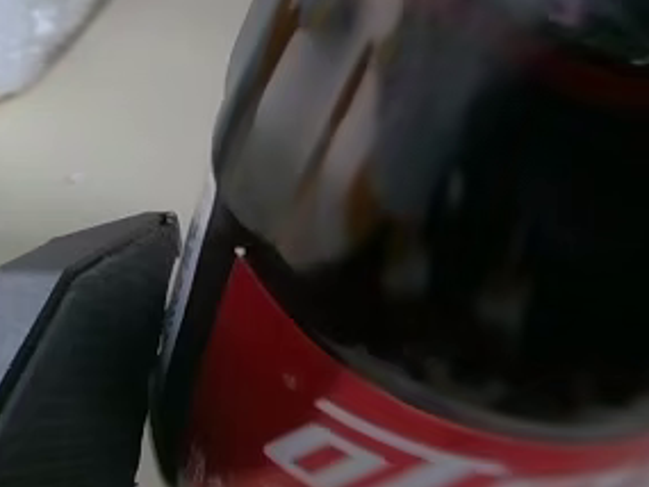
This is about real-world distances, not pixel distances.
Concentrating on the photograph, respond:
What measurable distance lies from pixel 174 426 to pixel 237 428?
0.011 metres

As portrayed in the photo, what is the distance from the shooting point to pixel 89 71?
21.1 centimetres

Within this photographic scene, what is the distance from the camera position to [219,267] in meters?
0.074

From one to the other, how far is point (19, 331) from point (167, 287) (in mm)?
24

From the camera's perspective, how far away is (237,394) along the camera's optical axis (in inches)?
2.92

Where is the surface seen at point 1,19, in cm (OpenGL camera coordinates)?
(-6.4, 4.5, -18.0)

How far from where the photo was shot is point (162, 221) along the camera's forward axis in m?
0.095

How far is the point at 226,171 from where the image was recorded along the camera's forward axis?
0.239 feet

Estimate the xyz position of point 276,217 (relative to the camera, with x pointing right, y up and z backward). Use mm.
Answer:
(-3, 2, -68)

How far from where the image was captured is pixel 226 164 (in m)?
0.073

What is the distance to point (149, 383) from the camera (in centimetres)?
9.0

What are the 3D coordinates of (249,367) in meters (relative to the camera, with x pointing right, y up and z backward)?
(-0.006, -0.010, -0.072)

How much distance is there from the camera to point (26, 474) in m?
0.068

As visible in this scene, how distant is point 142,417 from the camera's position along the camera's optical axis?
0.089m

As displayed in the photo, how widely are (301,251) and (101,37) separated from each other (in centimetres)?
16.8

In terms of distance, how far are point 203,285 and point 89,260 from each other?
0.012 m

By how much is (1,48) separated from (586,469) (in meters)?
0.154
